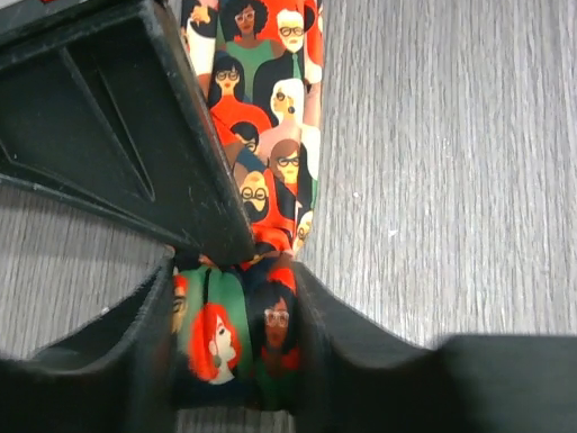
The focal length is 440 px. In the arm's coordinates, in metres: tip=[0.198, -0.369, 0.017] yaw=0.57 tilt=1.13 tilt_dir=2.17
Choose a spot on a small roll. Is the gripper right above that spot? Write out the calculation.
Small roll: at (234, 339)
Spot straight below the gripper: (235, 271)
Gap right in the picture ≈ 0.002 m
Gap up in the picture ≈ -0.021 m
Picture right, in the arm's axes = (cos(yaw), sin(yaw)) = (cos(0.57), sin(0.57)) = (0.842, 0.540)
Picture up, in the arm's axes = (-sin(yaw), cos(yaw)) = (-0.540, 0.842)
Move = gap right × picture right + gap up × picture up = 0.002 × (0.842, 0.540) + (-0.021) × (-0.540, 0.842) = (0.013, -0.017) m
Goal = tip + move = (0.198, -0.369) + (0.013, -0.017) = (0.211, -0.386) m
Distance to move = √(0.013² + (-0.017)²) = 0.021 m
Lined up (within 0.02 m)? 0.021 ≥ 0.02, so no
